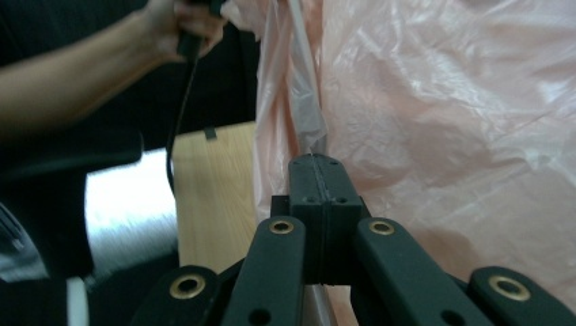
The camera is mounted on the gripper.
Query: Not the pixel distance, the real one: how far is the spot at pixel column 189, row 196 from the spot at pixel column 125, row 177? [metres] Use a full sentence.
Result: A string stretched from the spot at pixel column 189, row 196 to the spot at pixel column 125, row 177 would measure 1.065 m.
Query: Any idea how far the spot at pixel column 242, row 102 is from the spot at pixel column 330, row 198? [metres] Use a full sentence.
Result: The direct distance between the spot at pixel column 242, row 102 and the spot at pixel column 330, row 198 works out to 1.303 m.
Query: Does the spot at pixel column 283, row 106 or the spot at pixel column 242, row 102 sit farther from the camera? Use a full sentence.
Result: Comparing the spot at pixel column 283, row 106 with the spot at pixel column 242, row 102, the object at greater depth is the spot at pixel column 242, row 102.
Query: What's the camera's distance to the spot at pixel column 125, row 177? [metres] Use a full sentence.
Result: In this image, the depth of the spot at pixel column 125, row 177 is roughly 1.333 m.
Query: What's farther from the viewpoint: the spot at pixel column 189, row 196 or the spot at pixel column 330, row 198? Use a full sentence.
Result: Between the spot at pixel column 330, row 198 and the spot at pixel column 189, row 196, the one that lies farther from the camera is the spot at pixel column 189, row 196.
Query: Could you figure out which of the spot at pixel column 175, row 38 and the spot at pixel column 61, row 234 is farther away? Use a full sentence.
Result: Of the spot at pixel column 175, row 38 and the spot at pixel column 61, row 234, the one sitting further away is the spot at pixel column 61, row 234.
Query: how far the spot at pixel column 61, row 234 from the spot at pixel column 175, row 38
[metres] Use a full sentence.
Result: The spot at pixel column 61, row 234 and the spot at pixel column 175, row 38 sit about 0.338 m from each other.
